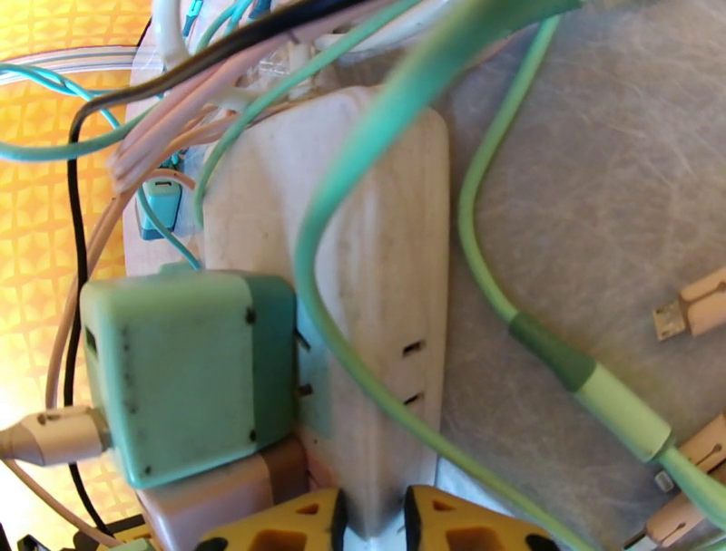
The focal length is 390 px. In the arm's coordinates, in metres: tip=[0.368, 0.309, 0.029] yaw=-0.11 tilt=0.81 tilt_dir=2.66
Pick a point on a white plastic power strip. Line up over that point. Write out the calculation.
White plastic power strip: at (384, 251)
Where the gripper would land: (384, 485)
Offset right in the image ~ 0.001 m
Offset up in the image ~ 0.060 m
Image right, in the arm's axes = (cos(yaw), sin(yaw)) = (cos(-0.11), sin(-0.11)) = (0.994, -0.110)
Image up, in the arm's axes = (-sin(yaw), cos(yaw)) = (0.110, 0.994)
Move = offset right * image right + offset up * image up = 0.001 * (0.994, -0.110) + 0.060 * (0.110, 0.994) = (0.008, 0.060) m
Target = tip + move = (0.368, 0.309) + (0.008, 0.060) = (0.376, 0.369) m
Distance to move = sqrt(0.008**2 + 0.060**2) = 0.061 m
Lined up already (within 0.02 m)? 0.061 >= 0.02, so no
